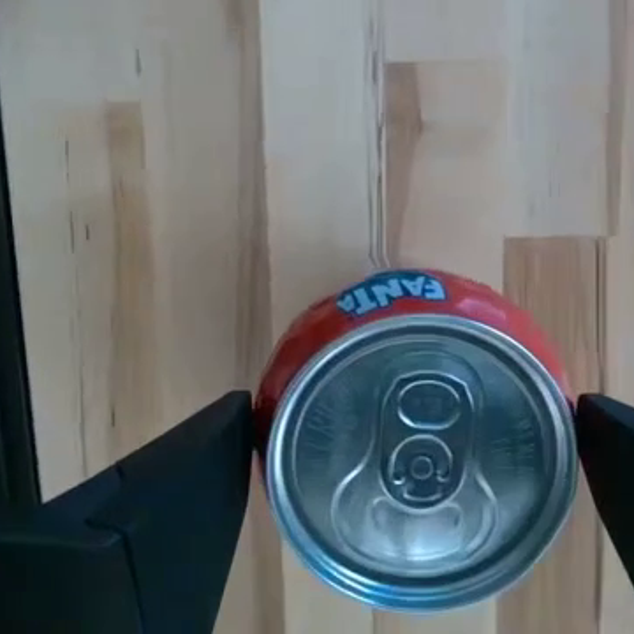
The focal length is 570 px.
- What's the distance from the claw tips to the can located at column 418, row 439? Answer in a sentence.
- From the fingertips, the distance to the can located at column 418, row 439 comes to 8 millimetres.
